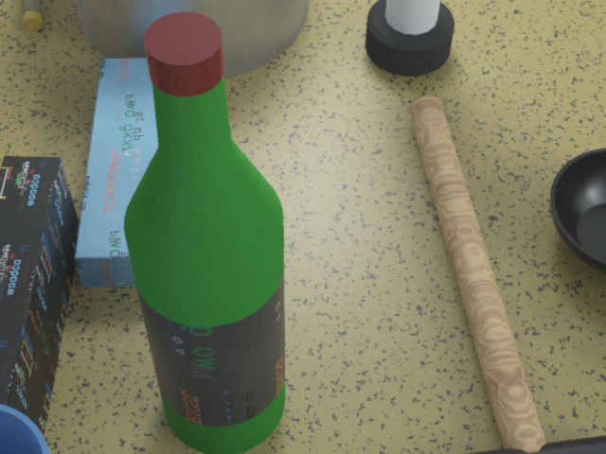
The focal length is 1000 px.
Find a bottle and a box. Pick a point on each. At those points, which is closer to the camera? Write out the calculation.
Bottle: pixel (206, 253), depth ≈ 44.3 cm
Box: pixel (115, 170), depth ≈ 68.8 cm
Comparison: 44.3 < 68.8
Closer to the camera: bottle
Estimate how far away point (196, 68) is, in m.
0.376
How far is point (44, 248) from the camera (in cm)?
60.0
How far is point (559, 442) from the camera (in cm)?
58.5
